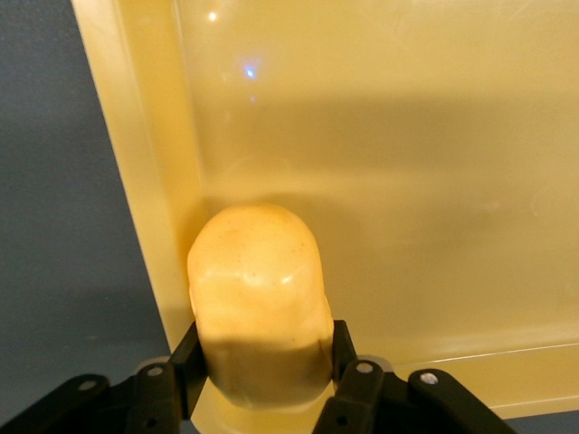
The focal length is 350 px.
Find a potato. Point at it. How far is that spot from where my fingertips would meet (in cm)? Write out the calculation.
Where the fingertips would meet: at (270, 353), depth: about 16.4 cm
Potato: at (262, 312), depth: about 12.3 cm
Forward = object depth - fingertip depth = 12.3 - 16.4 = -4.1 cm
Right of the fingertips: about 0.0 cm
Down from the fingertips: about -3.0 cm
Distance = sqrt(forward^2 + right^2 + down^2) = sqrt((-4.1)^2 + 0.0^2 + (-3.0)^2) = 5.1 cm
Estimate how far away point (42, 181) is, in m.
0.151
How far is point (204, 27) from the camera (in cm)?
12.9
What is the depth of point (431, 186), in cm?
16.7
